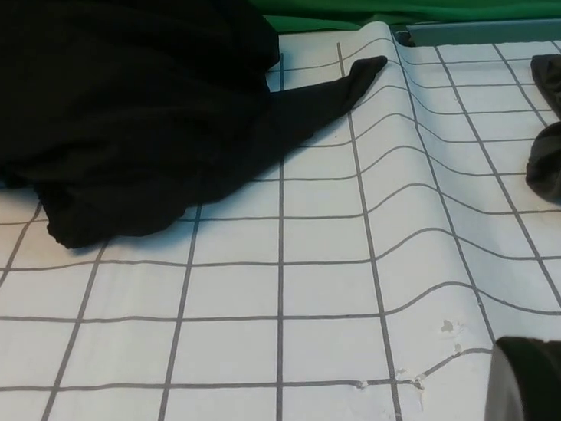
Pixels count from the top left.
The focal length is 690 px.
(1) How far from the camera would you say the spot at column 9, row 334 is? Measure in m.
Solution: 0.322 m.
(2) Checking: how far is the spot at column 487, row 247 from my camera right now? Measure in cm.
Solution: 35.6 cm.
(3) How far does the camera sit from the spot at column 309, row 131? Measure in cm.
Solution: 45.8 cm.
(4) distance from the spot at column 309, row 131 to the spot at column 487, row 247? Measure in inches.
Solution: 6.0 in.
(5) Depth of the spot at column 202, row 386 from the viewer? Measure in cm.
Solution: 29.3 cm.
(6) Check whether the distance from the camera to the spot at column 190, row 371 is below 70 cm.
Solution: Yes.
